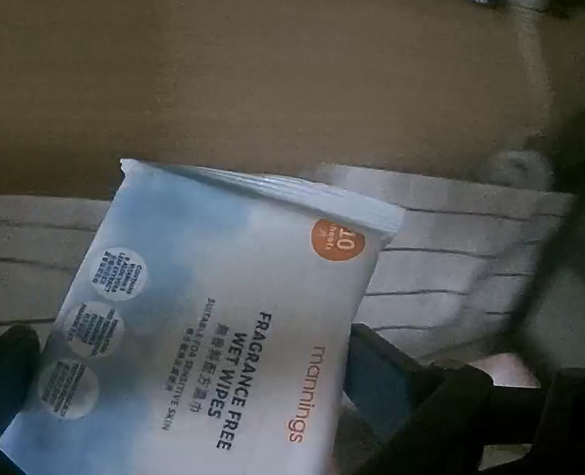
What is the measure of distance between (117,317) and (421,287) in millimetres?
378

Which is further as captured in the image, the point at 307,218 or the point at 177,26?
the point at 177,26

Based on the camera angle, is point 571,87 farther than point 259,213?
Yes

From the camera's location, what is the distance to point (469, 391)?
0.099 m

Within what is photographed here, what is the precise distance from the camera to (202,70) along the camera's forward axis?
0.318 metres

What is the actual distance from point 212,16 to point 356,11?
0.093 metres

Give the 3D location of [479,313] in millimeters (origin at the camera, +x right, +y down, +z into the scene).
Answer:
(181, 73, 540)

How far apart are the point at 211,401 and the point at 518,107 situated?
414 mm

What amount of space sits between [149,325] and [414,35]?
30.4 centimetres

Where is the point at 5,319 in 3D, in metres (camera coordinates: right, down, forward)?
(-0.168, 0.051, 0.316)

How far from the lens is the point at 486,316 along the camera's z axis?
538mm

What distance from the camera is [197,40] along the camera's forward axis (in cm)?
30.6

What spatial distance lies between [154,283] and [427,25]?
30.2 cm

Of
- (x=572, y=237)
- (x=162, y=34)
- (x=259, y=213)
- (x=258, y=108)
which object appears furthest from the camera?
(x=572, y=237)

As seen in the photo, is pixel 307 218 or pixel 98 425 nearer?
pixel 98 425

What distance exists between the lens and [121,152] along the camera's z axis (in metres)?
0.322

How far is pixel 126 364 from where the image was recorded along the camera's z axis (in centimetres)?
12.7

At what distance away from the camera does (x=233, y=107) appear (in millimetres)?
341

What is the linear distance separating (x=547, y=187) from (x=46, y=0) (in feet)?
1.276

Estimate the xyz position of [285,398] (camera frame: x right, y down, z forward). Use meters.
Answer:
(-0.001, 0.036, 0.129)

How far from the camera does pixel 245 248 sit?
14.9 cm

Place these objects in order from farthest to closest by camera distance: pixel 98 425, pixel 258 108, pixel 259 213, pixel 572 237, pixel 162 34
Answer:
pixel 572 237 → pixel 258 108 → pixel 162 34 → pixel 259 213 → pixel 98 425

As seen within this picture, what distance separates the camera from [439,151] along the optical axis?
441 mm
